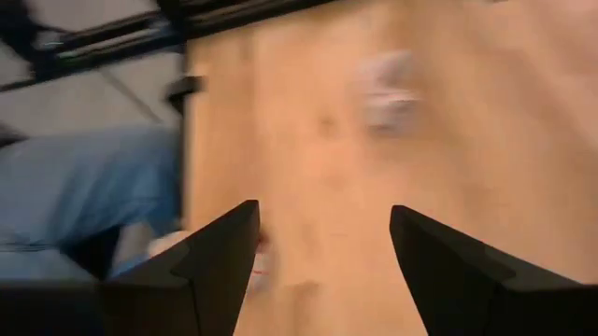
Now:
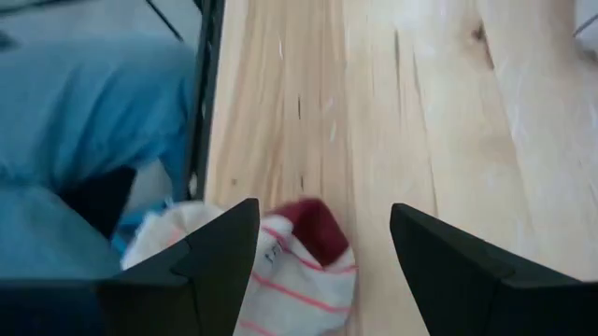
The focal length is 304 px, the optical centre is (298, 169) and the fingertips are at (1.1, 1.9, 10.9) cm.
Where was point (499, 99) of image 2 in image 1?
[340, 156]
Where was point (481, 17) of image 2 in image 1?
[329, 113]
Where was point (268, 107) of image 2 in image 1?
[221, 170]
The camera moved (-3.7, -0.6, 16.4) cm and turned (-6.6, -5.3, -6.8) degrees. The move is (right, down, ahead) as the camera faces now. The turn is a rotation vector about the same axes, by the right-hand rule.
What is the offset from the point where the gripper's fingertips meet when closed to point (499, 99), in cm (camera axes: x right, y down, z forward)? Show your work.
Match in image 1: (340, 156)
Lens distortion: small
Corrected for the turn = (340, 156) rotated by (6.6, 5.3, 6.8) degrees = (373, 127)
Disparity in x = 373 − 499 = -126 px
Pixels from centre = 373 − 298 = 75 px
Depth = (focal length × move right − pixels from centre × move ahead) ÷ disparity = (304 × (-3.7) − 75 × 16.4) ÷ (-126) = (-1124.8 − 1230) ÷ (-126) = -2354.8 ÷ (-126) = 18.7 cm
Right of the camera ≈ 12.6 cm
Down from the camera ≈ -4.4 cm
From the fingertips = (right, down, depth) − fingertips = (12.6, -4.4, 18.7) − (1.1, 1.9, 10.9) = (11.5, -6.3, 7.8) cm
Between the fingers? no
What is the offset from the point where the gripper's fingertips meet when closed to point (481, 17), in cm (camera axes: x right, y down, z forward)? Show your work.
Match in image 1: (329, 113)
Lens distortion: small
Corrected for the turn = (329, 113) rotated by (6.6, 5.3, 6.8) degrees = (368, 81)
Disparity in x = 368 − 481 = -113 px
Pixels from centre = 368 − 298 = 70 px
Depth = (focal length × move right − pixels from centre × move ahead) ÷ disparity = (304 × (-3.7) − 70 × 16.4) ÷ (-113) = (-1124.8 − 1148) ÷ (-113) = -2272.8 ÷ (-113) = 20.1 cm
Right of the camera ≈ 12.3 cm
Down from the camera ≈ -10.2 cm
From the fingertips = (right, down, depth) − fingertips = (12.3, -10.2, 20.1) − (1.1, 1.9, 10.9) = (11.2, -12.1, 9.2) cm
Between the fingers? no
